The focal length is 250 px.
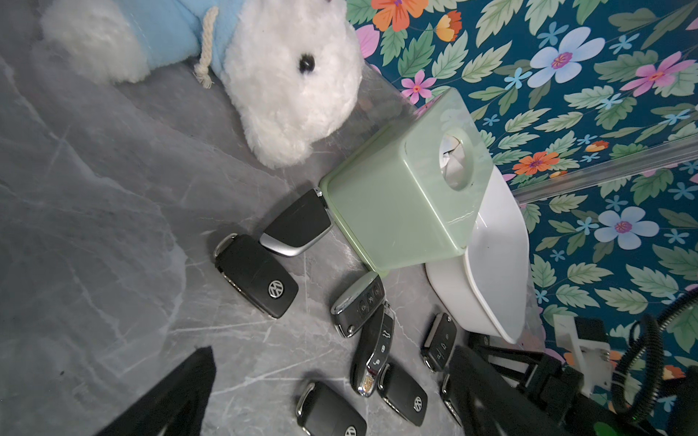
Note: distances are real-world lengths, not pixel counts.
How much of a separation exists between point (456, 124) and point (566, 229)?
581mm

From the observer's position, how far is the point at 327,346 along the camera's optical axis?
8.56 inches

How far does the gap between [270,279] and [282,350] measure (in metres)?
0.056

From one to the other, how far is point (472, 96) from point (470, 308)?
0.351 metres

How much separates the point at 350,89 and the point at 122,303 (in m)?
0.207

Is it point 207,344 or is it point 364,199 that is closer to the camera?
point 207,344

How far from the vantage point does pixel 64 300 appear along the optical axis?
12.3 centimetres

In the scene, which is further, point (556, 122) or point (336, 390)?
point (556, 122)

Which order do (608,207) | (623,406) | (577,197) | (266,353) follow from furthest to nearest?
1. (577,197)
2. (608,207)
3. (623,406)
4. (266,353)

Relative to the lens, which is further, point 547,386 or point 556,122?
point 556,122

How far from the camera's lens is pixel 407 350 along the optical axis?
0.923 feet

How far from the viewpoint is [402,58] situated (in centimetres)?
39.7

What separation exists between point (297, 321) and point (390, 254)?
0.105 meters

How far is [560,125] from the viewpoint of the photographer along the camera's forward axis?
0.511 meters

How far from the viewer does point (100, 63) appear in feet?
0.429

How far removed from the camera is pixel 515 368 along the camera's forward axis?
30.7 cm

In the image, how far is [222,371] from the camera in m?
0.162

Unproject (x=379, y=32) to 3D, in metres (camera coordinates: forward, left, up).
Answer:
(0.364, -0.043, 0.254)

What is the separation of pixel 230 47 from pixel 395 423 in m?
0.338

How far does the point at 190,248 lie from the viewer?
167mm

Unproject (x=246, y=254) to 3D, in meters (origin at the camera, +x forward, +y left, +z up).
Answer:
(0.177, 0.076, -0.025)

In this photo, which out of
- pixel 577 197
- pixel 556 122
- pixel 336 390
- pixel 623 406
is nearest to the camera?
pixel 336 390

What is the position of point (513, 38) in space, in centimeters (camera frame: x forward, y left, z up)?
(37.1, -23.9, 24.4)
